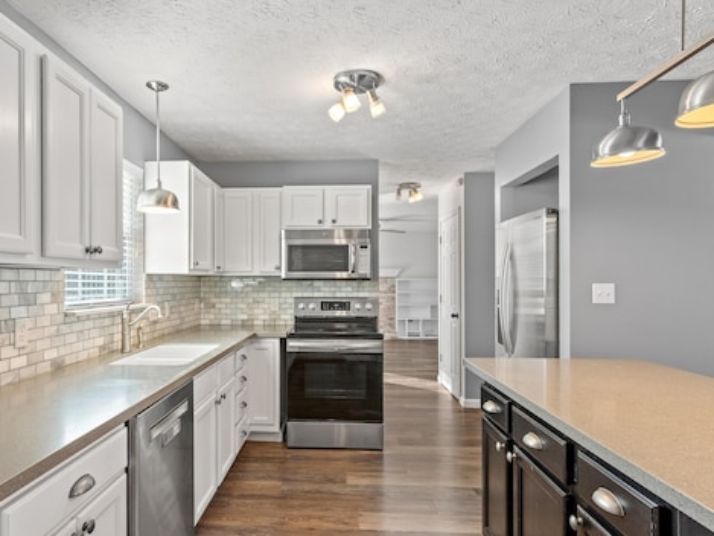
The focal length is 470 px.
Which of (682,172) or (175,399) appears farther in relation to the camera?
(682,172)

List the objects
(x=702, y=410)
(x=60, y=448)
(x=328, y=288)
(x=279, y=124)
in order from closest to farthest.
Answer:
1. (x=60, y=448)
2. (x=702, y=410)
3. (x=279, y=124)
4. (x=328, y=288)

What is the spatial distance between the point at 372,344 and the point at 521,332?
1107 millimetres

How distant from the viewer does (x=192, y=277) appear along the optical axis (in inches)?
165

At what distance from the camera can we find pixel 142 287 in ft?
10.5

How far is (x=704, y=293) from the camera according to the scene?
113 inches

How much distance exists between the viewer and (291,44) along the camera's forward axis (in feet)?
7.24

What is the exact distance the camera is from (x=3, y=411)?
142 cm

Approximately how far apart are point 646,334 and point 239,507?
2587 millimetres

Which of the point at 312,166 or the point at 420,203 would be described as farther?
the point at 420,203

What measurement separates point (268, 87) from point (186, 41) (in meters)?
0.64

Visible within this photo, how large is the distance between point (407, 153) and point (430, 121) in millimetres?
866

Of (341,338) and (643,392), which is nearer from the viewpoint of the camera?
(643,392)

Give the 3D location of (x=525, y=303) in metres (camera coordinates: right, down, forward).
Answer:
(1.11, 0.24, 3.23)

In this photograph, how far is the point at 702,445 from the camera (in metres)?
1.26

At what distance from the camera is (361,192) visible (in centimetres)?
412

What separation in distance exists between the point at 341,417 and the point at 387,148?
7.58 ft

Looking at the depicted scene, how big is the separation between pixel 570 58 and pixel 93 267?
8.28 feet

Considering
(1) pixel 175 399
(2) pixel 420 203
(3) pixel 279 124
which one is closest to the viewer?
(1) pixel 175 399

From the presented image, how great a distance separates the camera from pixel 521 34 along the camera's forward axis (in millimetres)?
2225

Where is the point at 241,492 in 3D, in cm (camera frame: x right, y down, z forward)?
(-74, 142, 292)

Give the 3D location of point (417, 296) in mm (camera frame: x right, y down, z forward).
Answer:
(1261, 594, 10106)

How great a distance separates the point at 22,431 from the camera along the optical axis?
124 cm
